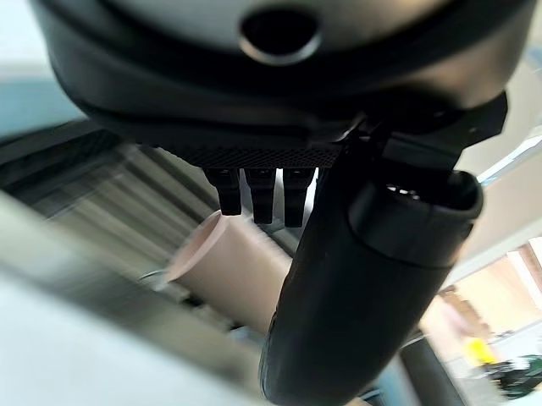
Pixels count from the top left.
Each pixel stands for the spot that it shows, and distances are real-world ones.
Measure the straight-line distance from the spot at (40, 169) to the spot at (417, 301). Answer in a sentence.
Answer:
A straight line from the spot at (40, 169) to the spot at (417, 301) would be 23.5 centimeters long.
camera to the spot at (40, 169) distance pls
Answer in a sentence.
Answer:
In camera coordinates, the spot at (40, 169) has a depth of 17.6 centimeters.
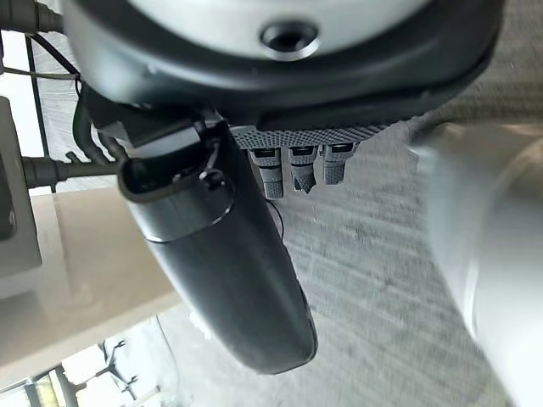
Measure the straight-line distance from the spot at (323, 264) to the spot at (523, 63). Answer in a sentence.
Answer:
A straight line from the spot at (323, 264) to the spot at (523, 63) would be 57.8 centimeters long.
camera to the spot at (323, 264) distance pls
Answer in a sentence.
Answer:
In camera coordinates, the spot at (323, 264) has a depth of 73.9 centimeters.
